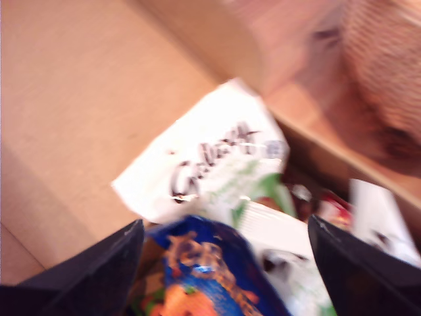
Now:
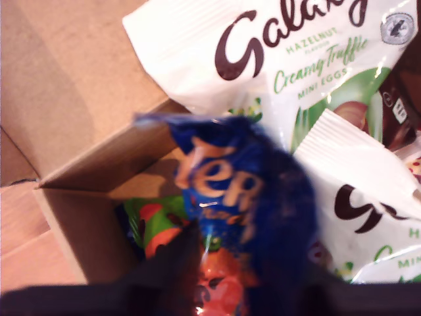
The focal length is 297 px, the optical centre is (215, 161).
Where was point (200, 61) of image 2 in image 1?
[162, 196]
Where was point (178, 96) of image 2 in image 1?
[154, 219]
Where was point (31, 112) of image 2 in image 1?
[62, 252]
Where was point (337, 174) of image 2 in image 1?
[262, 246]
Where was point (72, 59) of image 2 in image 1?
[85, 213]
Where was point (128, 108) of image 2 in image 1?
hidden
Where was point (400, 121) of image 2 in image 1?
[304, 199]
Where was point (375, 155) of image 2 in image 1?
[283, 228]
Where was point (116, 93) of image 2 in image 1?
[114, 227]
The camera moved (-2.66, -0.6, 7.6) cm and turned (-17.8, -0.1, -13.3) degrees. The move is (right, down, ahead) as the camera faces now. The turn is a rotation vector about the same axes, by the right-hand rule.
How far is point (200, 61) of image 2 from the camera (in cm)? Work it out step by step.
Match in image 1: (162, 196)
Lens distortion: small
Without the rotation = (162, 196) rotated by (17.8, 0.1, 13.3) degrees = (166, 90)
Parallax in x = 166 - 200 = -34 px
Pixels from centre = 166 - 215 = -49 px
Depth = (focal length × move right - pixels from centre × move ahead) / parallax = (297 × (-2.66) - (-49) × 7.6) / (-34) = (-790.02 - (-372.4)) / (-34) = -417.62 / (-34) = 12.3 cm
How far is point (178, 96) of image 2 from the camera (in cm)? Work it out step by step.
Match in image 1: (154, 219)
Lens distortion: small
Without the rotation = (154, 219) rotated by (17.8, 0.1, 13.3) degrees = (154, 111)
Parallax in x = 154 - 178 = -24 px
Pixels from centre = 154 - 215 = -61 px
Depth = (focal length × move right - pixels from centre × move ahead) / parallax = (297 × (-2.66) - (-61) × 7.6) / (-24) = (-790.02 - (-463.6)) / (-24) = -326.42 / (-24) = 13.6 cm
